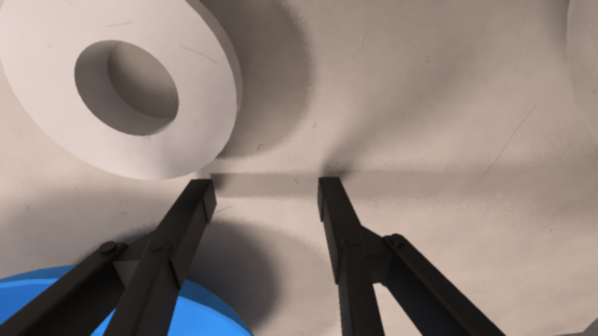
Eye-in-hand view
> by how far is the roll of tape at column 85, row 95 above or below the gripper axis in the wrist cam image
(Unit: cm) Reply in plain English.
Shift 5.1 centimeters up to line up.
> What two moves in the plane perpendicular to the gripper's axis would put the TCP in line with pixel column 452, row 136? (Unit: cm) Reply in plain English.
Approximately 9.3 centimeters right and 2.4 centimeters up.
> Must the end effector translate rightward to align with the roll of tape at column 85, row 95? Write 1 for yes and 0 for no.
0
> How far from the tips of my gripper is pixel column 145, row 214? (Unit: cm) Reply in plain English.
6.9 centimeters from the fingertips.
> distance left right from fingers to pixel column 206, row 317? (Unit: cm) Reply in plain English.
That's 5.0 centimeters left.
